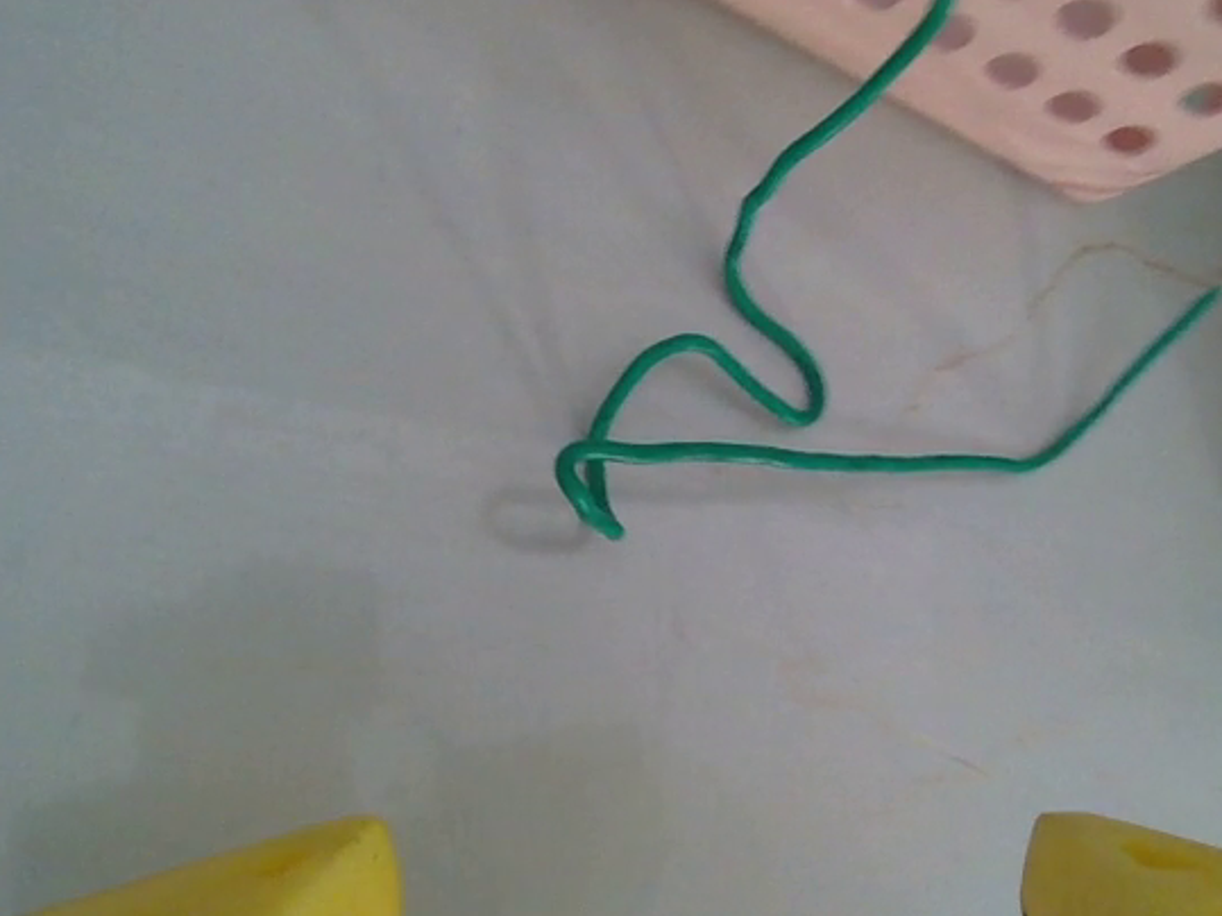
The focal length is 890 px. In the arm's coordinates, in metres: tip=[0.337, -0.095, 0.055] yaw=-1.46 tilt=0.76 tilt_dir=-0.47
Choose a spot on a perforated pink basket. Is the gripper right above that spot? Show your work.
Perforated pink basket: pixel (1096, 87)
Going straight down, the gripper lands at: (586, 813)
Error right in the picture ≈ 0.078 m
Error up in the picture ≈ 0.118 m
Picture right, in the arm's axes = (cos(yaw), sin(yaw)) = (cos(-1.46), sin(-1.46)) = (0.111, -0.994)
Picture up, in the arm's axes = (-sin(yaw), cos(yaw)) = (0.994, 0.111)
Move = error right × picture right + error up × picture up = 0.078 × (0.111, -0.994) + 0.118 × (0.994, 0.111) = (0.126, -0.064) m
New position = tip + move = (0.337, -0.095) + (0.126, -0.064) = (0.463, -0.159) m
Length of the move = √(0.126² + (-0.064)²) = 0.141 m
Lined up (within 0.02 m)? 0.141 ≥ 0.02, so no
